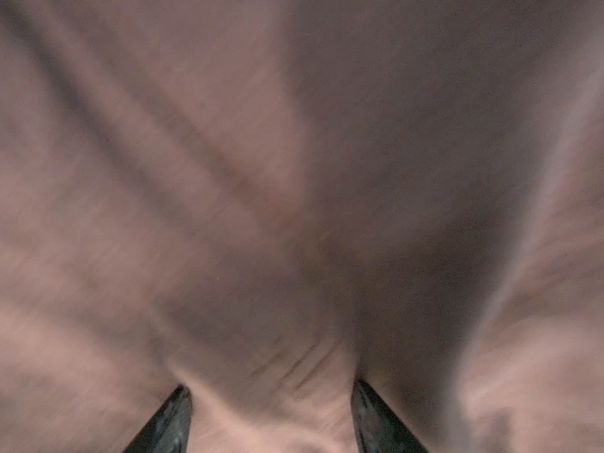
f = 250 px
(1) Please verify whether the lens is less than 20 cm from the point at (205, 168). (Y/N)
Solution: Y
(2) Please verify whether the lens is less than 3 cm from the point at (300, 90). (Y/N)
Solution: N
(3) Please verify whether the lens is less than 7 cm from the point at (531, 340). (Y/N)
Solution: N
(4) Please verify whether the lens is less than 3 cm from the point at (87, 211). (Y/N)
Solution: N
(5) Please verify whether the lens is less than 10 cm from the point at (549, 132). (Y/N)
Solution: Y
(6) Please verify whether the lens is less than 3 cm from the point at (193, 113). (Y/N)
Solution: N
